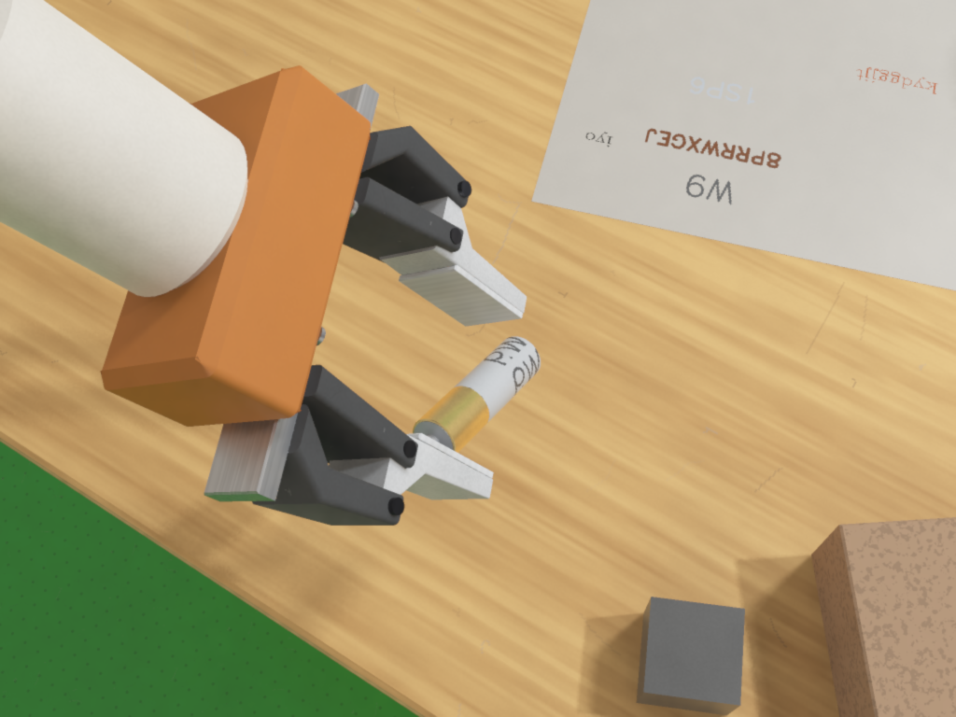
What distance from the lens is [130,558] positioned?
4.138 ft

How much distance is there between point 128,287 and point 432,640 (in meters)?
0.20

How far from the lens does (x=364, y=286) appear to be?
462mm

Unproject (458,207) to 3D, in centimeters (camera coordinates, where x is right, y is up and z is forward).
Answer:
(-0.5, 4.2, 31.5)

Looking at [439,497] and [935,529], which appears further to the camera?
[935,529]

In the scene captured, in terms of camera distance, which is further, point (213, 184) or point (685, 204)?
point (685, 204)

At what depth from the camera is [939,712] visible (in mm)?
346

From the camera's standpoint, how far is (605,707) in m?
0.39

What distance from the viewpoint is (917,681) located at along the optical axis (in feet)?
1.15

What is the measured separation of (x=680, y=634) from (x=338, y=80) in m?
0.28

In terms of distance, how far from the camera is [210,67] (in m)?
0.51

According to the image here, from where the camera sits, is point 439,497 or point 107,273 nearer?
point 107,273

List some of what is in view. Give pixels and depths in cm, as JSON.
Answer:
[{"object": "battery", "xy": [480, 394], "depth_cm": 32.3}]

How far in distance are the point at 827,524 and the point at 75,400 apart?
0.29 meters

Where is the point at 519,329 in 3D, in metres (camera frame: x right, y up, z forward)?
(0.017, 0.012, 0.451)

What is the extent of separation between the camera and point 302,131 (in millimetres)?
258

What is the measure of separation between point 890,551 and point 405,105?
273mm

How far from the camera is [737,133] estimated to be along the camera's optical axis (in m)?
0.48
